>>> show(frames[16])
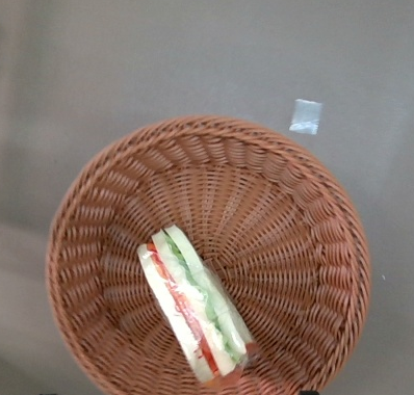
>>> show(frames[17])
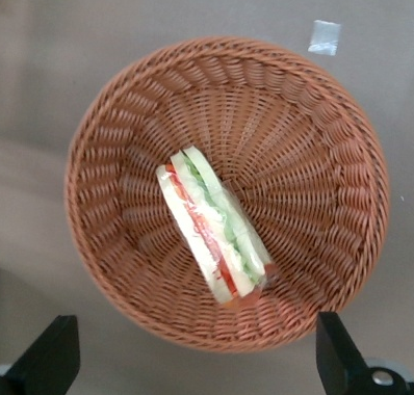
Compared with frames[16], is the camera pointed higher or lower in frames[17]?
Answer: lower
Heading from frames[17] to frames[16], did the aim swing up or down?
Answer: up
